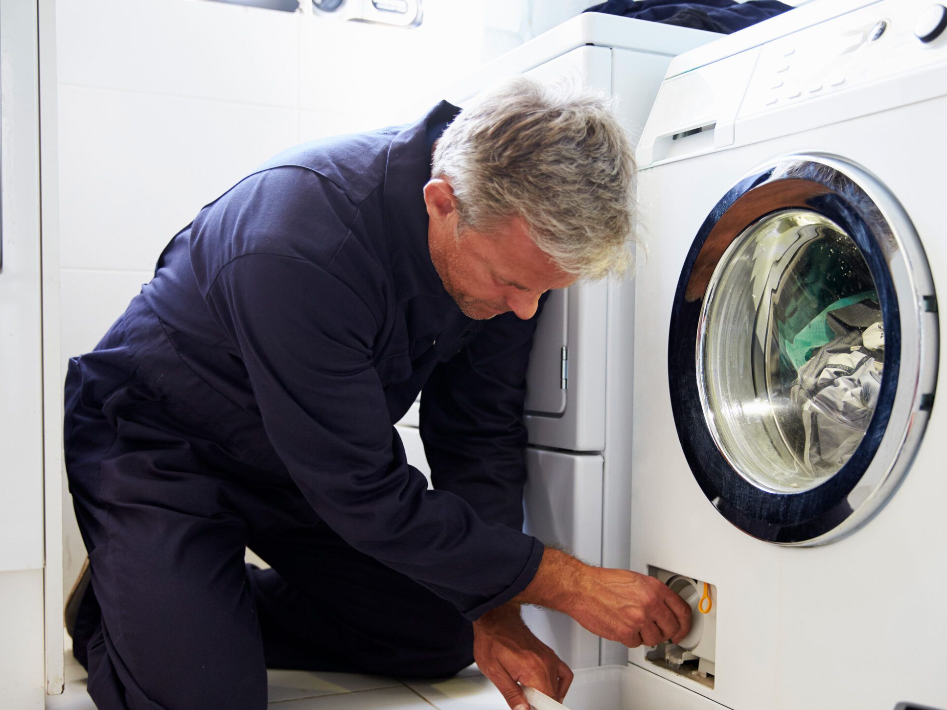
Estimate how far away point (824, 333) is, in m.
1.23
